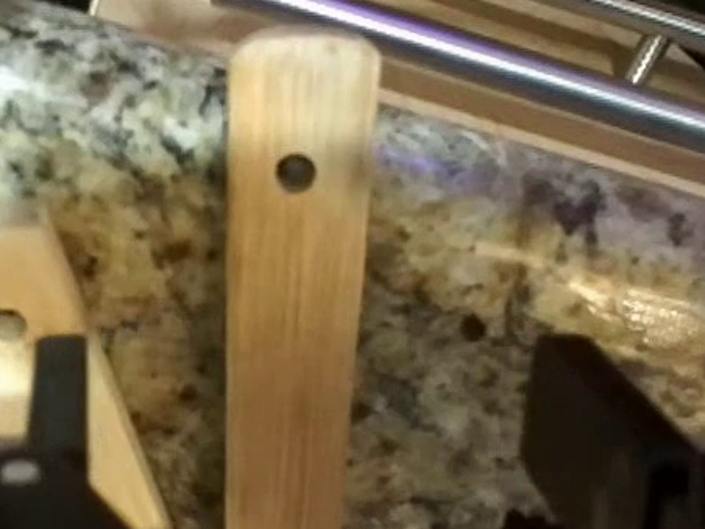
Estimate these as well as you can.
(1) How far is the spot at pixel <72, 64> to the bench at <72, 103>? Use centimetres.
Solution: 0.7 cm
(2) How far does the wooden spoon at <300, 331> lie from the point of view of this shot?
1. 21.0 cm
2. 40.6 cm
Solution: 1.
(3) Need the farther of the bench at <72, 103> and the spot at pixel <674, 381> from the camera.
1. the spot at pixel <674, 381>
2. the bench at <72, 103>
Solution: 1.
(4) Let me know the depth of the spot at pixel <72, 64>.
1. 40.5 cm
2. 28.1 cm
3. 19.5 cm
4. 13.5 cm
Solution: 3.
